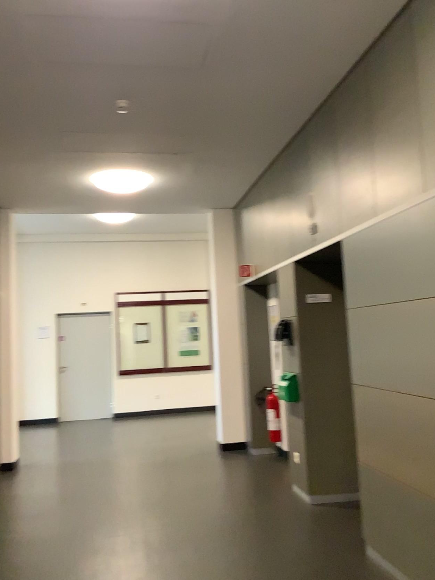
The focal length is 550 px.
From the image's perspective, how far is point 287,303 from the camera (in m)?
4.89

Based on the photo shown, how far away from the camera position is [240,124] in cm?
432

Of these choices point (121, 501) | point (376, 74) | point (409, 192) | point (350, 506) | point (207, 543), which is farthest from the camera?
point (121, 501)

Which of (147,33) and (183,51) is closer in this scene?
(147,33)

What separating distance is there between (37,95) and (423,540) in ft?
11.5

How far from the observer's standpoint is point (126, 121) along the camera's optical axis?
164 inches

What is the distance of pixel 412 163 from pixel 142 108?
6.60ft

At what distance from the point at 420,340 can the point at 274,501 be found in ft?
8.02

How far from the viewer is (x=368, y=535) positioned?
3.50 m

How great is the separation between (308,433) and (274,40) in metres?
3.15

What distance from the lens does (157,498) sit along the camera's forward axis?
16.0 ft

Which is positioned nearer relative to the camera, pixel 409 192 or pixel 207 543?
pixel 409 192

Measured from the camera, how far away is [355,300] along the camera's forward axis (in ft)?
11.8

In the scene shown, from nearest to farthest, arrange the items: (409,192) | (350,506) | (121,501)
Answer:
1. (409,192)
2. (350,506)
3. (121,501)

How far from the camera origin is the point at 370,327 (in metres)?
3.37

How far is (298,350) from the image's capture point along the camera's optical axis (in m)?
4.88

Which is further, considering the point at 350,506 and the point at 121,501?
the point at 121,501

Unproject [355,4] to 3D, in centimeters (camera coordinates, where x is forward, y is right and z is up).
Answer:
(283, 71, 147)

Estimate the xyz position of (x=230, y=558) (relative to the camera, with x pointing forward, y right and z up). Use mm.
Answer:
(3594, 84, -1725)

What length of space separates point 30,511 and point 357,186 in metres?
3.72

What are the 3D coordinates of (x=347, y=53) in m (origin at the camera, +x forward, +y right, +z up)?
(3.32, 0.79, 1.43)

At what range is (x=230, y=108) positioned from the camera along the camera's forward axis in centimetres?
402

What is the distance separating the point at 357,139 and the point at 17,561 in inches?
139
